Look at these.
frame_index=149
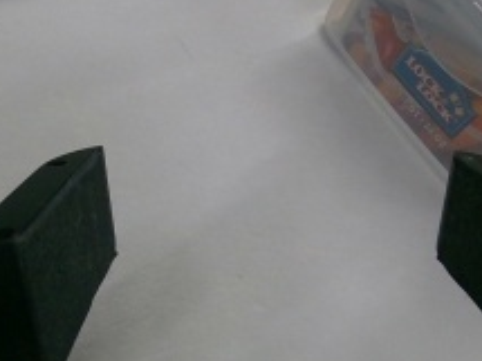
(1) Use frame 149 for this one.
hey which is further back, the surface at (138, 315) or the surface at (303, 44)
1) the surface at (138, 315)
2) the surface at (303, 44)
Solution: 2) the surface at (303, 44)
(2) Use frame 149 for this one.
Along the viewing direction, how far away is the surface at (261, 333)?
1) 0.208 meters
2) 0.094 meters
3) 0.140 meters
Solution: 3) 0.140 meters
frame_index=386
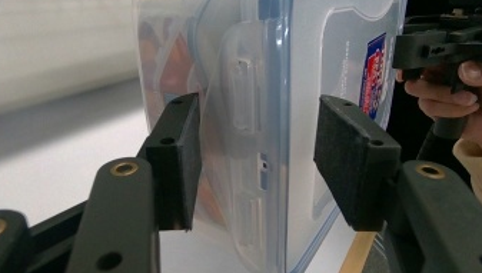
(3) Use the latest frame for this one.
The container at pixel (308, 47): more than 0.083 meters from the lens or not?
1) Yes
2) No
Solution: 1) Yes
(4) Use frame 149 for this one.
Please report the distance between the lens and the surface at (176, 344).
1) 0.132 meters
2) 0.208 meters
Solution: 1) 0.132 meters
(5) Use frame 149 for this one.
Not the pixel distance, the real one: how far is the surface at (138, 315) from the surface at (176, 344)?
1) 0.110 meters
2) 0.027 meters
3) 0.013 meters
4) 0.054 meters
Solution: 3) 0.013 meters
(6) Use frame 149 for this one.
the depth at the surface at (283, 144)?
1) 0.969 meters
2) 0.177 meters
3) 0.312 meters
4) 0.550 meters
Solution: 2) 0.177 meters
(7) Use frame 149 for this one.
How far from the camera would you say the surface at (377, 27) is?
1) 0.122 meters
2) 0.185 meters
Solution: 2) 0.185 meters
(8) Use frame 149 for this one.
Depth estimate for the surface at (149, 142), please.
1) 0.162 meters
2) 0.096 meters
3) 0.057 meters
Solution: 1) 0.162 meters
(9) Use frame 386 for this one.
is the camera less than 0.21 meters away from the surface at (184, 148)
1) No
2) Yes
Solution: 2) Yes
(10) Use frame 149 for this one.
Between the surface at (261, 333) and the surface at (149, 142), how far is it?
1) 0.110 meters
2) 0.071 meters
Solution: 2) 0.071 meters
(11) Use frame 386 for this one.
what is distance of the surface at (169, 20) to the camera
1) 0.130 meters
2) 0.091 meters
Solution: 1) 0.130 meters
